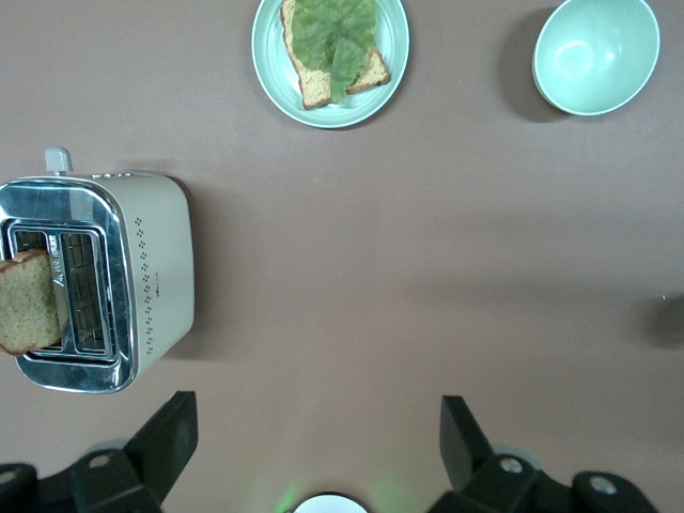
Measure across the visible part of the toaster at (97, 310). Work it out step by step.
True span ≈ 25.4 cm
Edges: (97, 174), (97, 392)
Apparent span = 392 - 174 = 218 px
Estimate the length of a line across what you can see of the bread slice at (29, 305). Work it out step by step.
True span ≈ 11.0 cm
Edges: (29, 250), (29, 350)
Apparent span = 350 - 250 = 100 px
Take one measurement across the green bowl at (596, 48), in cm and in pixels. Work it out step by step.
True span ≈ 13.6 cm
Edges: (533, 57), (656, 57)
Apparent span = 656 - 533 = 123 px
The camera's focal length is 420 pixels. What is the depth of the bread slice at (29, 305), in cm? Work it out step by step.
Distance = focal length · true span / apparent span = 420 · 11.0 / 100 = 46.2 cm
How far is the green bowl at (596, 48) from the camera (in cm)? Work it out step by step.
Distance = focal length · true span / apparent span = 420 · 13.6 / 123 = 46.4 cm
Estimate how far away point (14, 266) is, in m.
0.427
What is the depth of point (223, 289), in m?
0.630
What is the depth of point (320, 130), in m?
0.566
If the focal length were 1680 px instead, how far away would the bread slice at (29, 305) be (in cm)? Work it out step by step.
Distance = focal length · true span / apparent span = 1680 · 11.0 / 100 = 184.8 cm
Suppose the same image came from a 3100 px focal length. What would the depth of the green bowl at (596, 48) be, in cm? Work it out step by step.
Distance = focal length · true span / apparent span = 3100 · 13.6 / 123 = 342.8 cm
